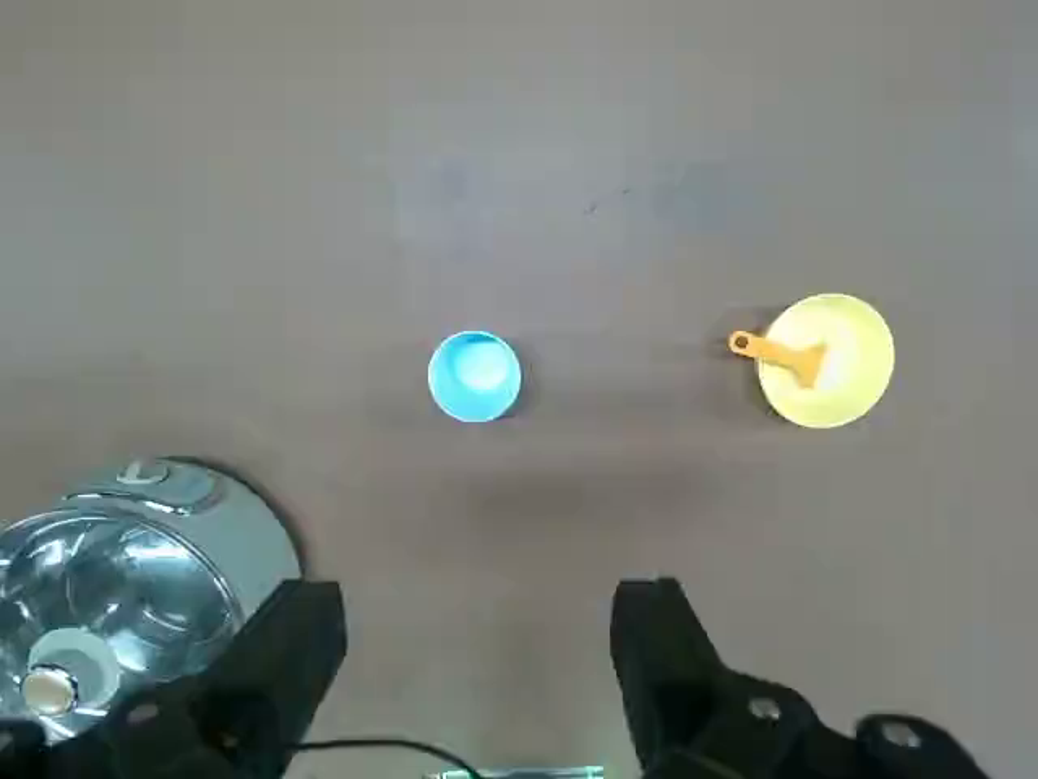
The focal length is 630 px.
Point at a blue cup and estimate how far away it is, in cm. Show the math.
Location: (474, 369)
Opposite edges: (475, 331), (475, 421)
Size in the image = 421 - 331 = 90 px
Physical size ~ 8.1 cm
Distance from the camera = focal length * physical size / size in the image = 630 * 8.1 / 90 = 56.7 cm
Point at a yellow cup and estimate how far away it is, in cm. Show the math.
Location: (855, 372)
Opposite edges: (776, 410), (876, 310)
Size in the image = sqrt((876 - 776)**2 + (410 - 310)**2) = 141 px
Physical size ~ 12.0 cm
Distance from the camera = focal length * physical size / size in the image = 630 * 12.0 / 141 = 53.6 cm
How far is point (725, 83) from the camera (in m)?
0.547
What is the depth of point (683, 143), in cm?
55.8
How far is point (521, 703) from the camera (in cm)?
67.0
